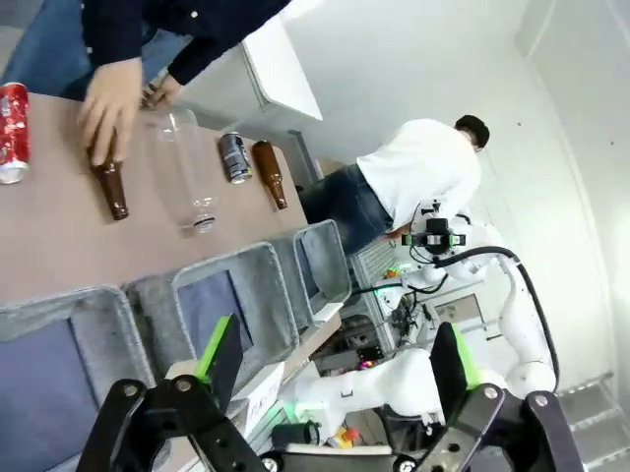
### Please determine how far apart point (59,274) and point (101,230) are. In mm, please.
I get 130 mm.

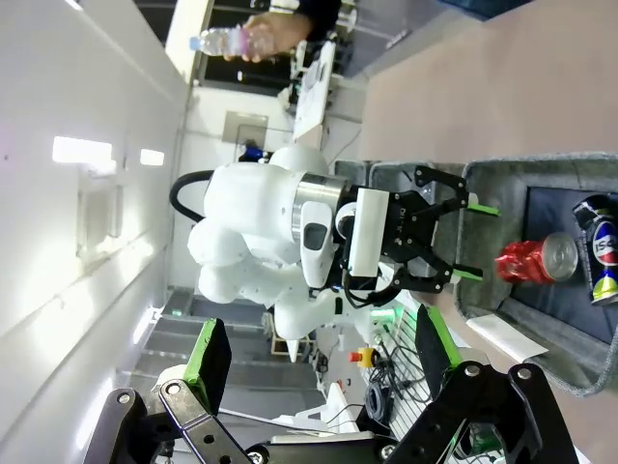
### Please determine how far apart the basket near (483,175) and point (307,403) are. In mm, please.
I get 4420 mm.

